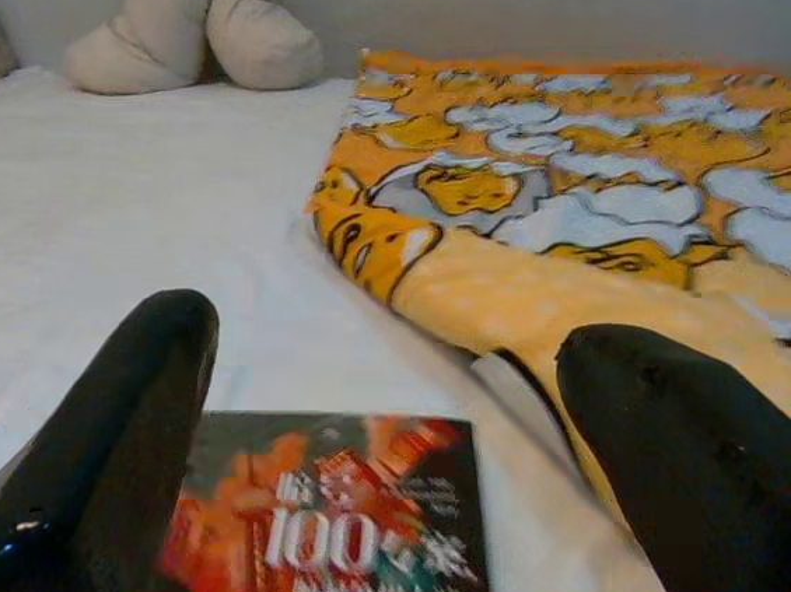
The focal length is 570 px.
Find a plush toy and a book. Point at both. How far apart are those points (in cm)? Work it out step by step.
Plush toy: pixel (149, 49), depth ≈ 99.1 cm
Book: pixel (319, 522), depth ≈ 22.9 cm
Difference in the image plane ≈ 61.4 cm
Depth difference = 99.1 − 22.9 = 76.2 cm
Distance = √(difference in the image plane² + depth difference²) = √(61.4² + 76.2²) = 97.9 cm
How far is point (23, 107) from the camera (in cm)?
91.6
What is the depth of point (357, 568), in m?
0.213
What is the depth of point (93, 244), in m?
0.493
